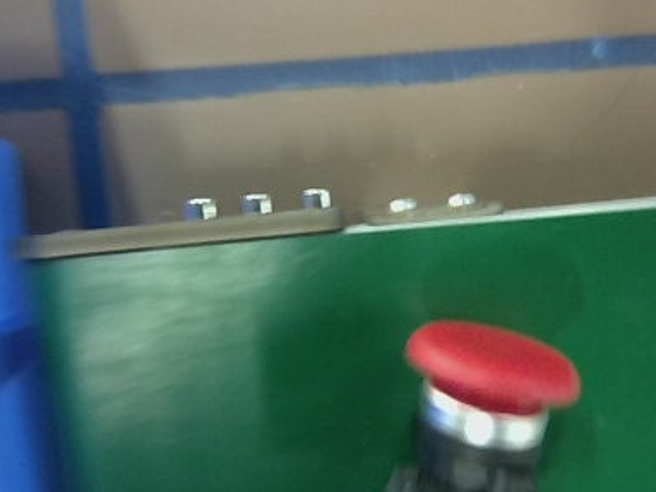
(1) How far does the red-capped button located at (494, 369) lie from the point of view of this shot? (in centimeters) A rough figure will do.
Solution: 20 cm
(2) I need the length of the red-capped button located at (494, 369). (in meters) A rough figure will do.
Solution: 0.04 m
